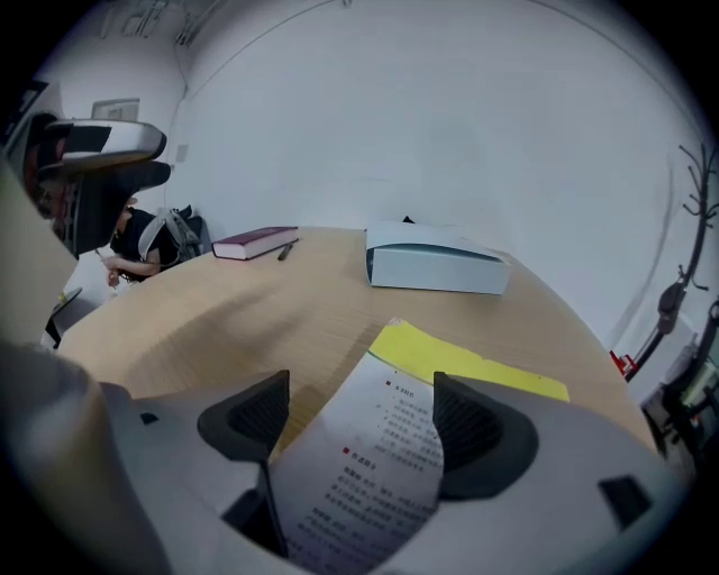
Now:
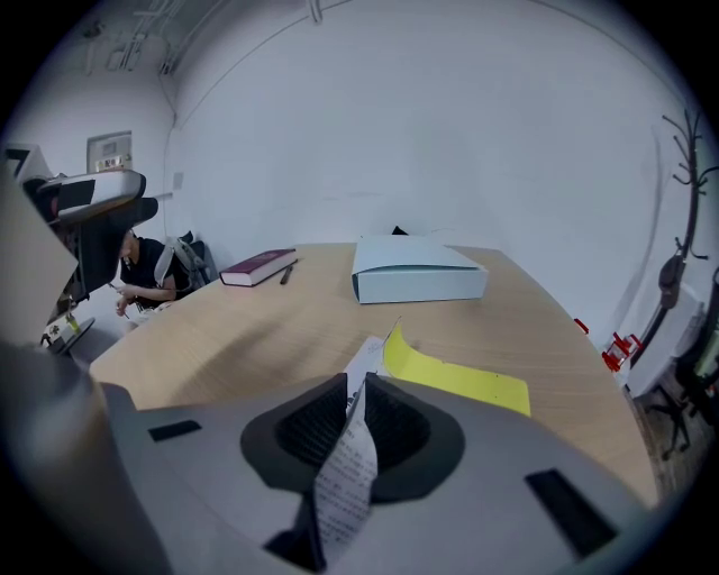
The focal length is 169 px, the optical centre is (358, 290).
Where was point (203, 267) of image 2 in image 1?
[197, 243]
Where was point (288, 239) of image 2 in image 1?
[289, 220]
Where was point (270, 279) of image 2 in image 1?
[266, 254]
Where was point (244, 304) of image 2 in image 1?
[236, 278]
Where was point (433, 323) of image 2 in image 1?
[455, 315]
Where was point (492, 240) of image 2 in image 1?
[502, 242]
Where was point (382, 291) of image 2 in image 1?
[398, 274]
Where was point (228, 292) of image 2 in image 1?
[219, 265]
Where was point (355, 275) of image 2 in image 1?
[370, 250]
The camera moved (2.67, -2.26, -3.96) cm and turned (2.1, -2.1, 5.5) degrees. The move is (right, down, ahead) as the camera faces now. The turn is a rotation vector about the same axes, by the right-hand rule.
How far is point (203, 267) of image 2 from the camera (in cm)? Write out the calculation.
Same point in image 1: (197, 243)
Lens distortion: too large to triangulate
Estimated depth ≈ 104.2 cm
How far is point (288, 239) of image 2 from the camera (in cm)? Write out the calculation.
Same point in image 1: (289, 220)
Lens distortion: small
Without the rotation = (289, 220) rotated by (-2.1, 2.1, -5.5) degrees = (291, 235)
Disparity in y = 235 − 239 = -4 px, too small to triangulate
Estimated depth ≈ 90.6 cm
